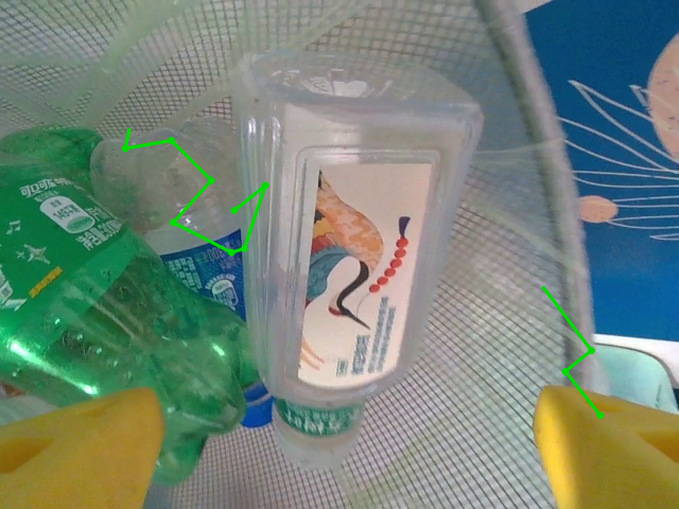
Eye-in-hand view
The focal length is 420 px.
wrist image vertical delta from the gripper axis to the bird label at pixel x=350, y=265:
up by 0.021 m
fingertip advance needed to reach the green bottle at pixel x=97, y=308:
0.036 m
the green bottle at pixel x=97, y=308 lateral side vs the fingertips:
left
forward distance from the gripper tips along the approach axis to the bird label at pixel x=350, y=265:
0.029 m
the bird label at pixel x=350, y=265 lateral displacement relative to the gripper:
right by 0.001 m
